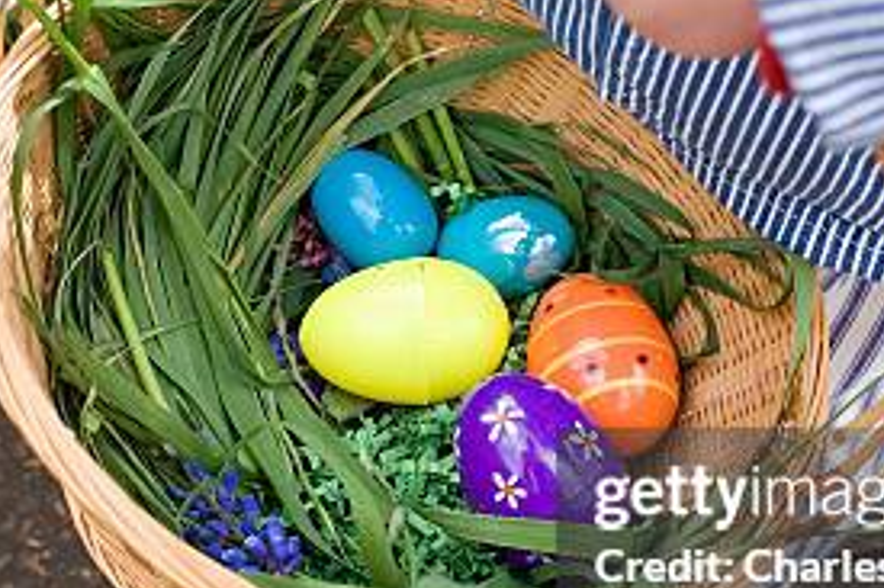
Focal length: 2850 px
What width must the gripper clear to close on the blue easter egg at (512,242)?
around 1.6in
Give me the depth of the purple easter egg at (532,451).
around 31.7in
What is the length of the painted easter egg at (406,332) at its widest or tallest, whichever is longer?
around 2.4in
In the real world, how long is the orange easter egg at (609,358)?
around 2.1in
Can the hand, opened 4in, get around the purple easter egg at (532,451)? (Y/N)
Y
